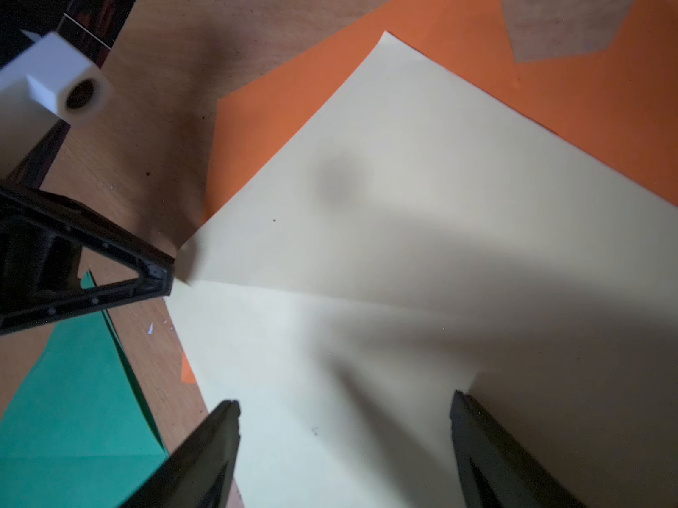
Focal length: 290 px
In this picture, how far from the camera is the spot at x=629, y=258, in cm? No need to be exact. The spot at x=629, y=258 sits about 9 cm away.
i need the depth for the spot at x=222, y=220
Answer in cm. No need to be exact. About 18 cm.
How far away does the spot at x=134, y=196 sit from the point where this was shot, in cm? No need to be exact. 24 cm from the camera.
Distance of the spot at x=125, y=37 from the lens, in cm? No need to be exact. About 35 cm from the camera.
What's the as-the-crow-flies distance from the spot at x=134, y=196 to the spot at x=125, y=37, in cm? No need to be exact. 25 cm
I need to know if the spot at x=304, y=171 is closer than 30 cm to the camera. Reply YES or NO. YES
